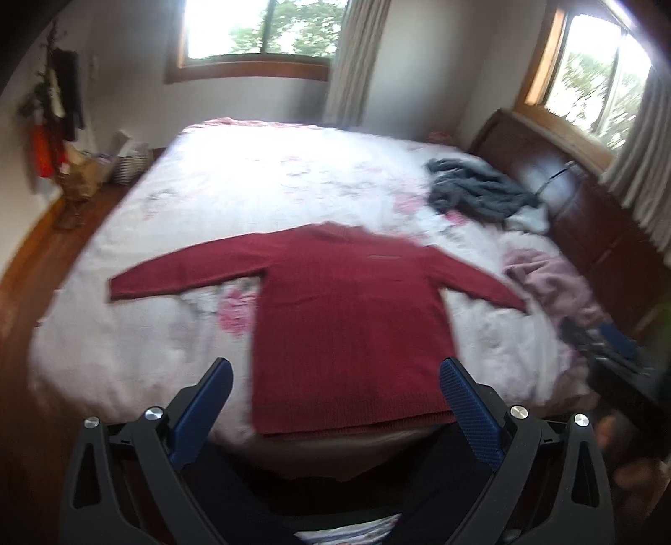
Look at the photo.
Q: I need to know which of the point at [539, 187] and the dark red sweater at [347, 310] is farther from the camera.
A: The point at [539, 187]
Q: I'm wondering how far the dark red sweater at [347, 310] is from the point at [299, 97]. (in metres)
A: ~2.023 metres
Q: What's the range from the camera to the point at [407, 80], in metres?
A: ~1.600 metres
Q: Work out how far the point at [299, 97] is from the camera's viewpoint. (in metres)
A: ~1.736 metres
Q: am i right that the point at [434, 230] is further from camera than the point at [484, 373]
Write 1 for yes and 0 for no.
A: 1
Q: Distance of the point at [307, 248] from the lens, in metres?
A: ~0.727 metres
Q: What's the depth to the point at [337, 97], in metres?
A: ~1.638 metres
